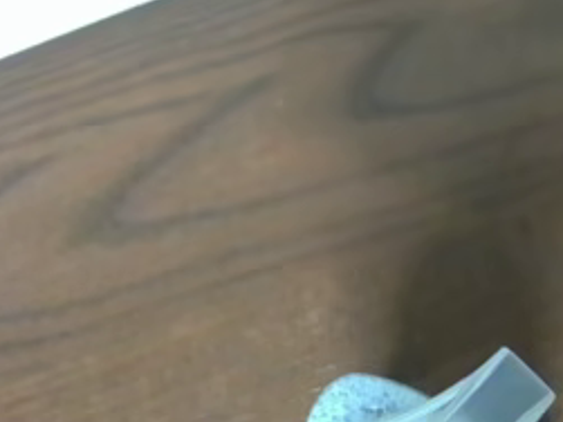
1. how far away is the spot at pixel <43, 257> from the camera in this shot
It's 0.355 metres away.
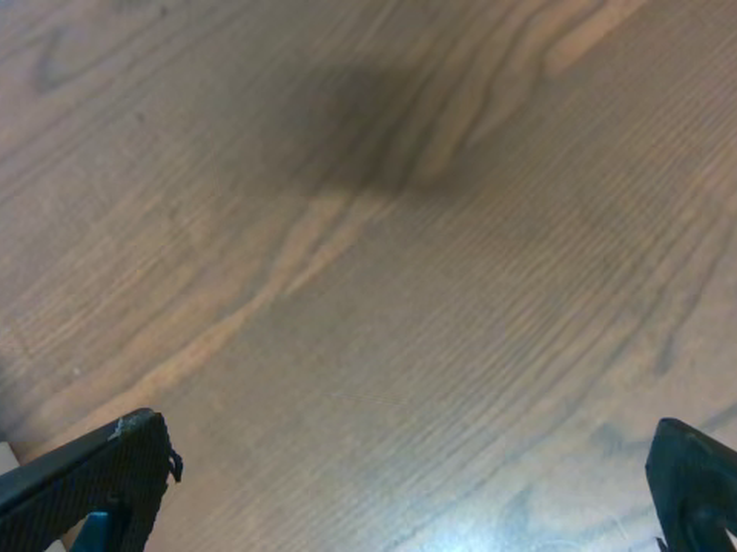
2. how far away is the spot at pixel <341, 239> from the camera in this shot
It's 0.326 metres away.
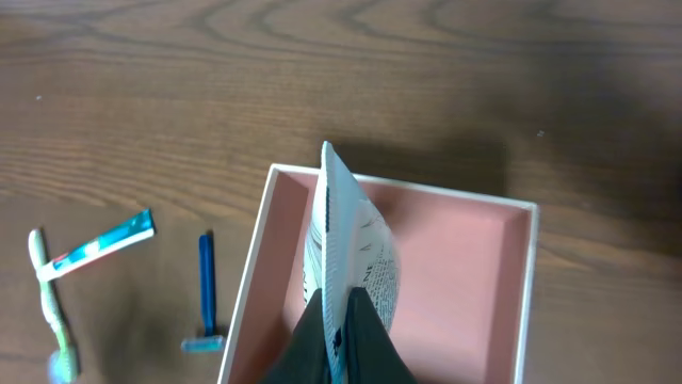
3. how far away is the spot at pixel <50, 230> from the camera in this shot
It's 0.423 metres away.
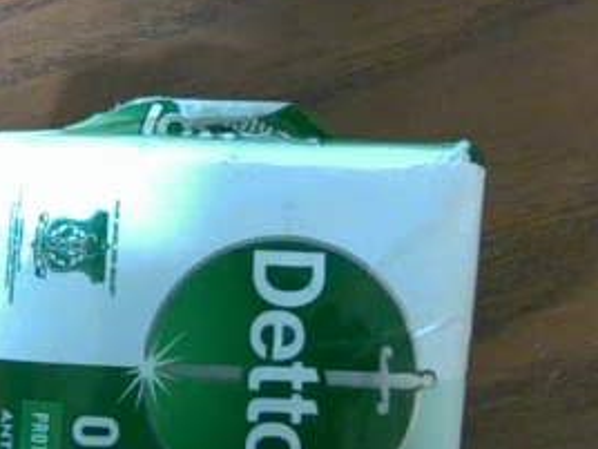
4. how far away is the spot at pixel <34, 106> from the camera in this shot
It's 0.101 metres away.
